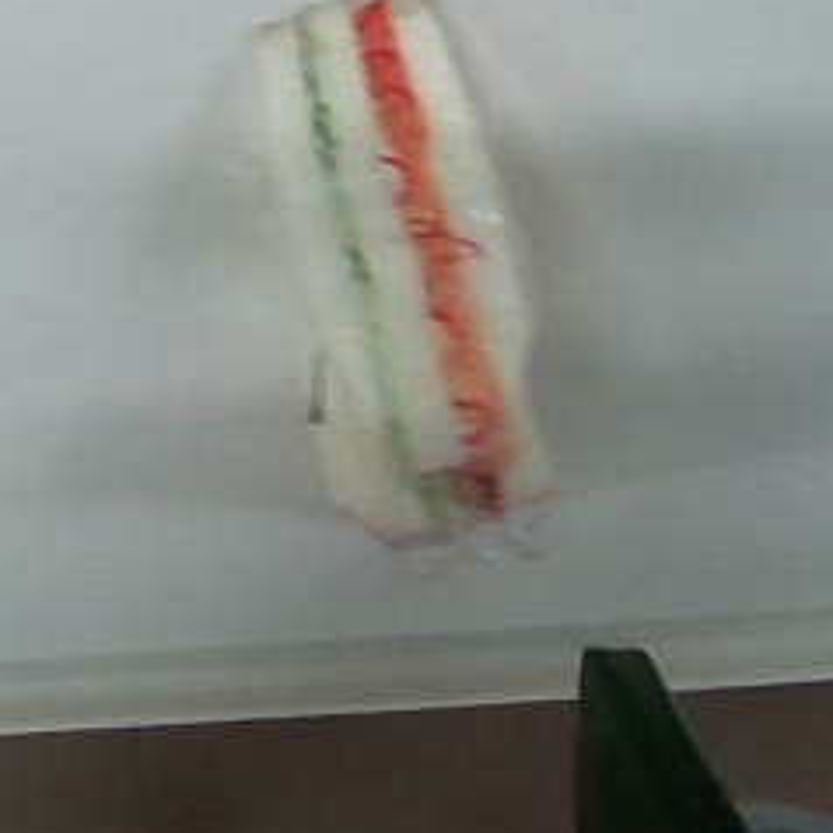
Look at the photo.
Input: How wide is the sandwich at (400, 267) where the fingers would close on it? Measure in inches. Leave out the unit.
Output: 2.0
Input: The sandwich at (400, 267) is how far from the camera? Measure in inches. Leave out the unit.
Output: 12.7
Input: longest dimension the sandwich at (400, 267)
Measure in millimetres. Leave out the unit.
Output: 142
